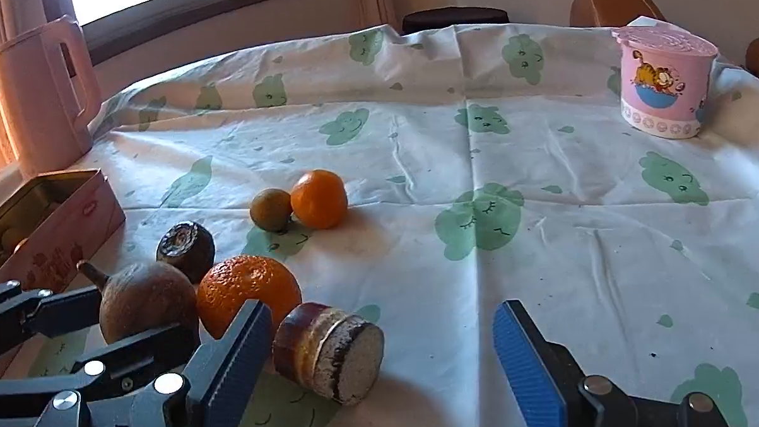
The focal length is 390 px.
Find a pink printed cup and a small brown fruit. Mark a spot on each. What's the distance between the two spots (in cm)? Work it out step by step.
Pink printed cup: at (665, 63), depth ≈ 23.6 cm
Small brown fruit: at (272, 205), depth ≈ 22.5 cm
Difference in the image plane ≈ 31.6 cm
Depth difference = 23.6 - 22.5 = 1.1 cm
Distance = √(difference in the image plane² + depth difference²) = √(31.6² + 1.1²) = 31.6 cm
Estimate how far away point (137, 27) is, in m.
1.102
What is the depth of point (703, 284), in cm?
14.4
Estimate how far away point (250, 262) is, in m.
0.161
